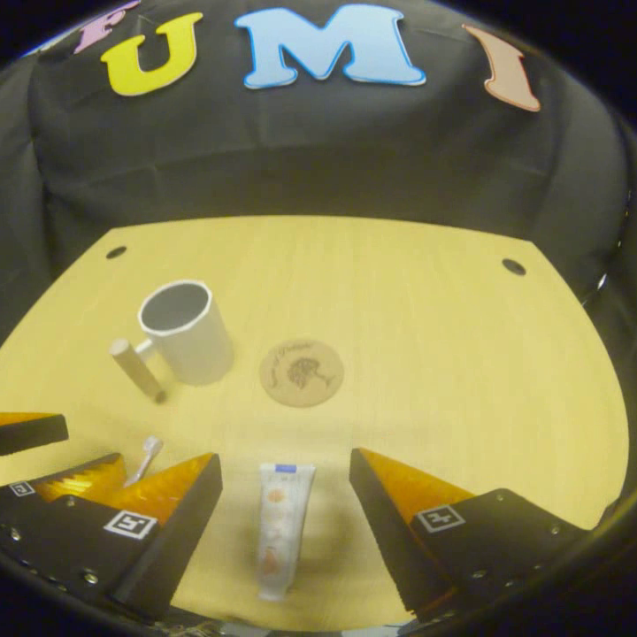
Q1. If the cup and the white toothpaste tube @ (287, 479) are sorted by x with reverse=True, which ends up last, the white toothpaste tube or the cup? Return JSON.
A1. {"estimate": "the cup"}

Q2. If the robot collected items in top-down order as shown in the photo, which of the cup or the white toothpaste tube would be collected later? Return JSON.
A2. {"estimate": "the white toothpaste tube"}

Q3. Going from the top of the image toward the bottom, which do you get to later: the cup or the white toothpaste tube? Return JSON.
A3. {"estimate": "the white toothpaste tube"}

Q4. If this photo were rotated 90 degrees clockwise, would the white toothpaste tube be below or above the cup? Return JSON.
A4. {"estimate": "below"}

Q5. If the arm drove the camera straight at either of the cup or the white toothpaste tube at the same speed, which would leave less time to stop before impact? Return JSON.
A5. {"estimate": "the white toothpaste tube"}

